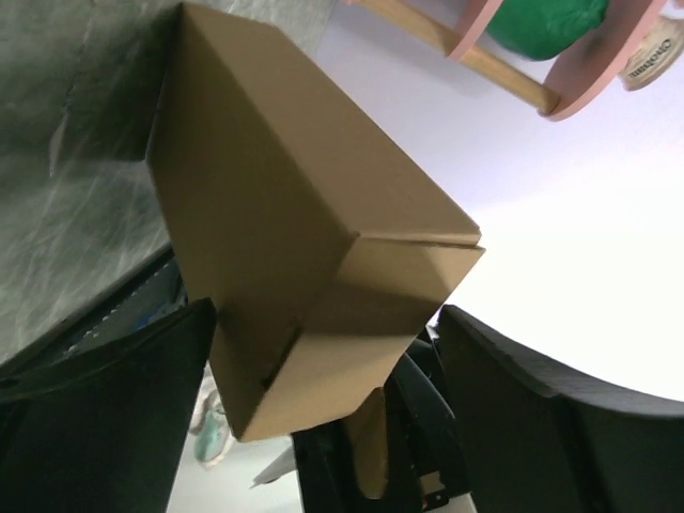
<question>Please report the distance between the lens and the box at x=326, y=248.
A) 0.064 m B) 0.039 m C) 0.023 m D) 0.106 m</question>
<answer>D</answer>
